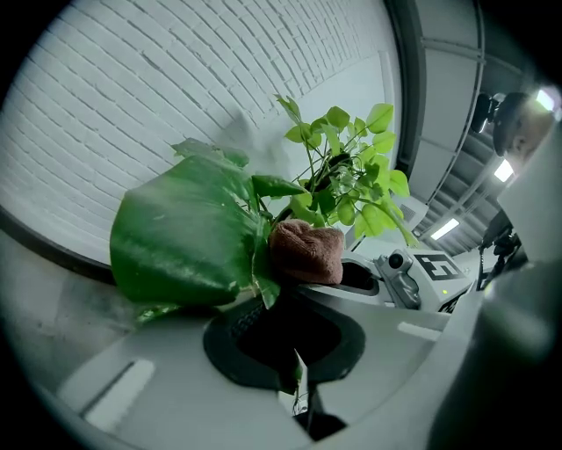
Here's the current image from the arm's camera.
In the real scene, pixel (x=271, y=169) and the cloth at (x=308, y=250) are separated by 70.5 cm, point to point.
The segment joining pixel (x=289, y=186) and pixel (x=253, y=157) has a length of 48.7 cm.
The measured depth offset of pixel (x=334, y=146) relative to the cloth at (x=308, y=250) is 28.6 cm.
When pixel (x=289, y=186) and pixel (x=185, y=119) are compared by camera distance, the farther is pixel (x=185, y=119).
